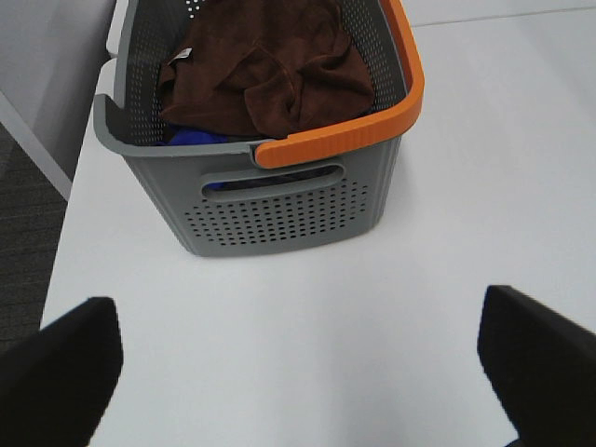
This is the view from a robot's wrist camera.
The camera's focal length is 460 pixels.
[request] What's the camera depth reading for the small white tag at (183, 53)?
A) 110.9 cm B) 58.8 cm
[reply] B
[request] From the camera, how far is the towel at (270, 66)?
A) 50.7 cm B) 24.1 cm
[reply] A
[request] Work out how far the point at (30, 124) is from the camera's viewpoint.
A) 174.7 cm B) 99.1 cm C) 56.2 cm
[reply] C
[request] Pick the nearer of the grey basket at (279, 209) and the point at (52, 175).
A) the grey basket at (279, 209) B) the point at (52, 175)
[reply] A
[request] What is the distance between the camera and the point at (486, 111)?
A) 60.0 cm B) 189.6 cm C) 106.6 cm
[reply] A
[request] Which object lies further away from the lens, the point at (232, 127) or the point at (18, 196)?
A) the point at (18, 196) B) the point at (232, 127)
[reply] A
[request] Where along the depth axis is the point at (387, 65), counting from the camera?
A) 85.9 cm B) 44.8 cm
[reply] B
[request] What's the 3D distance the grey basket at (279, 209) to the small white tag at (183, 53)?
A) 28.9 cm B) 130.5 cm C) 61.5 cm
[reply] A
